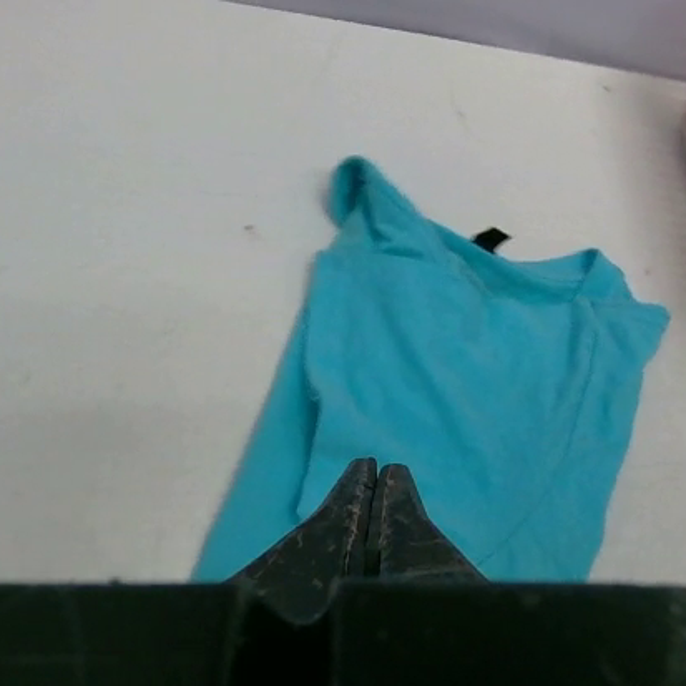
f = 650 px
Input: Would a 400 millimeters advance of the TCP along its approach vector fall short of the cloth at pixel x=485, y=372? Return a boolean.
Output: False
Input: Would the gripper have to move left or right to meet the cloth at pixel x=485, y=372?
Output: Right
